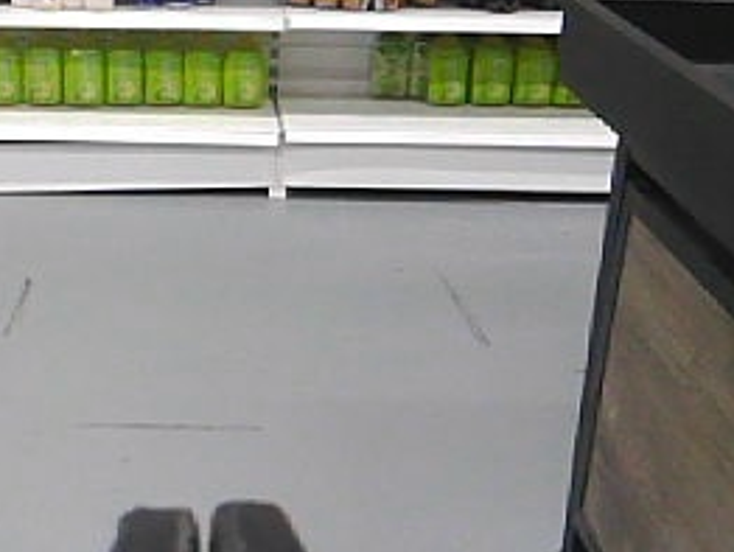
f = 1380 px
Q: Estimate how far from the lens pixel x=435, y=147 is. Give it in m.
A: Roughly 3.23 m.
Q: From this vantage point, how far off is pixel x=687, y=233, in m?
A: Roughly 1.42 m.
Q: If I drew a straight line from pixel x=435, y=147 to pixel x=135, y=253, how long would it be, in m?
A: Roughly 0.79 m.
